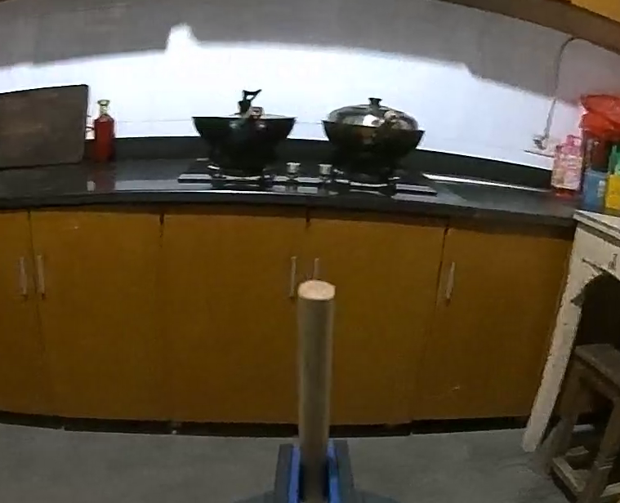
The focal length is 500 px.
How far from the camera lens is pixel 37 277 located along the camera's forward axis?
1.265 meters

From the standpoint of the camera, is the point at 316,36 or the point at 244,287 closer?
the point at 244,287

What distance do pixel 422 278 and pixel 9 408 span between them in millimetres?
1368

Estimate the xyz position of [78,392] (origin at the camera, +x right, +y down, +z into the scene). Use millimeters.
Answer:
(-718, 410, 1382)

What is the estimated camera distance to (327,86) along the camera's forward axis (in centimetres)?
175.9

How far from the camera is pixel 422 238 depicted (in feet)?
4.411

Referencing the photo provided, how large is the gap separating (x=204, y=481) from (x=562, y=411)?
3.507 ft

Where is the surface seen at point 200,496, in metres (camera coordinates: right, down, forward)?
(-0.297, 0.643, 1.201)

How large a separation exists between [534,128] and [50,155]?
185.8 cm

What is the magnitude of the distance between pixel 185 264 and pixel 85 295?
303mm

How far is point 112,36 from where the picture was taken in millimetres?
1635

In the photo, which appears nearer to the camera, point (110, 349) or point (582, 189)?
point (110, 349)

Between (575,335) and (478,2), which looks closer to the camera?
(575,335)

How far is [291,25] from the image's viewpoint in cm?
169.1

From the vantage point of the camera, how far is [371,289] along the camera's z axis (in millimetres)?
1371

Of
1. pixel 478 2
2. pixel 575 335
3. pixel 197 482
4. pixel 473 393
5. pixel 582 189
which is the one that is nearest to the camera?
pixel 197 482

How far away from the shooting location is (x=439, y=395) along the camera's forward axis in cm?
149.9

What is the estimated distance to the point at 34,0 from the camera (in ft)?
5.104

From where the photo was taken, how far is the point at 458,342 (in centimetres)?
144.5

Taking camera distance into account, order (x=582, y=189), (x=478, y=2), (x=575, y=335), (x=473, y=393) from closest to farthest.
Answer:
(x=575, y=335) < (x=473, y=393) < (x=478, y=2) < (x=582, y=189)

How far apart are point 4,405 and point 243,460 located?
826 millimetres

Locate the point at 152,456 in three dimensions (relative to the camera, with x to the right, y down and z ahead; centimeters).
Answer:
(-47.4, 59.4, 134.8)

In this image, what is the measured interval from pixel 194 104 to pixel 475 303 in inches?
46.08
